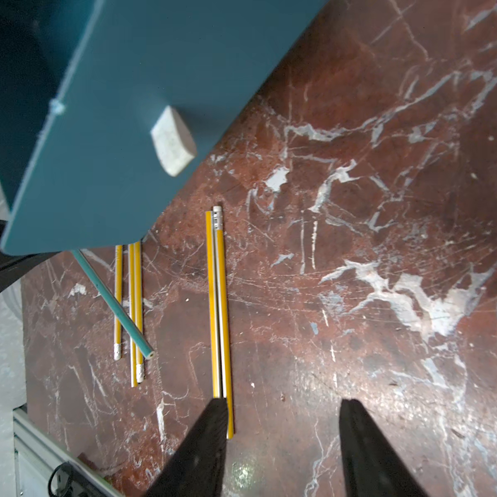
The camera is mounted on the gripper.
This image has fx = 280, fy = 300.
**Question:** Question for the scene: gripper goes 8.1 centimeters ahead in its facing direction — is the pencil seen at <116, 344> still beyond it?
A) No B) Yes
**Answer:** B)

**Question:** How far sideways must you move the gripper to be aligned with the pencil seen at <116, 344>?
A) right: 19.9 centimeters B) left: 19.9 centimeters
**Answer:** B)

